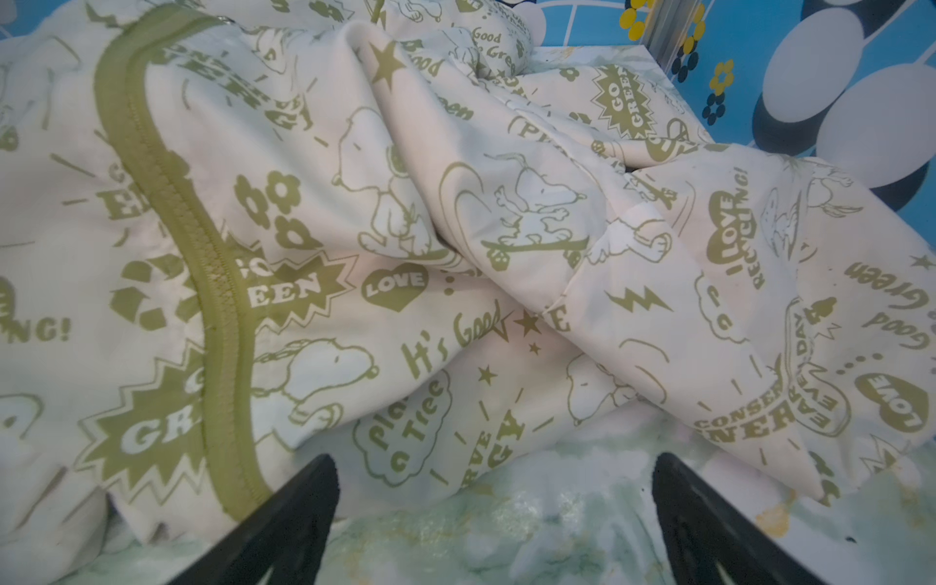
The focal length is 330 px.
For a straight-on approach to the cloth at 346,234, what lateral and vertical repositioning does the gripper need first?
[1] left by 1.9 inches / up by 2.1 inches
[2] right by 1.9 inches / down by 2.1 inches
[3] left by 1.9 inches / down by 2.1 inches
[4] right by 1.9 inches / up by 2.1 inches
[1] left by 1.9 inches / up by 2.1 inches
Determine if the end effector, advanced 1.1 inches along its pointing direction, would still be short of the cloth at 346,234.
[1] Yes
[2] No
[1] Yes
